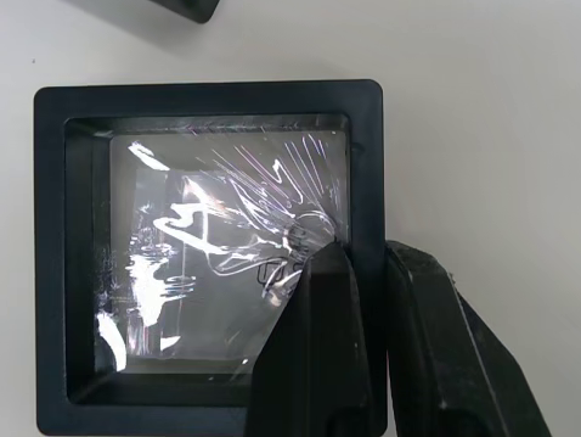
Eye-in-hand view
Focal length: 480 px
From the camera's point of view, is the spot at pixel [274, 208] more than 7 cm away? Yes or no? -> yes
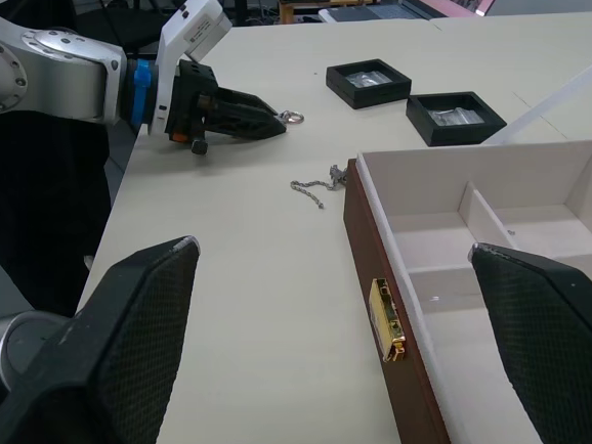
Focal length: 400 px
From the camera's point of view, is the spot at pixel [440, 231] more than 60 cm away? Yes or no? -> no
